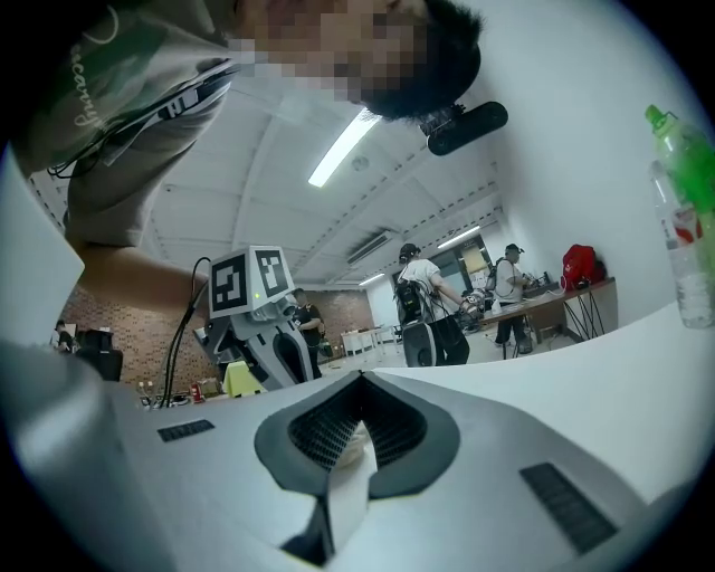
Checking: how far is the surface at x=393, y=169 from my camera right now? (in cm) 215.9 centimetres
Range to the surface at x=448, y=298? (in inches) 51.5 inches
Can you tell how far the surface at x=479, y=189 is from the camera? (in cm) 283.4 centimetres
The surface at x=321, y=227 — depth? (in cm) 314.1 centimetres
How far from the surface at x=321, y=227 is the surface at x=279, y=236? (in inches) 32.5 inches
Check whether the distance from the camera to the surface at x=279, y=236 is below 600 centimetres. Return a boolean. true
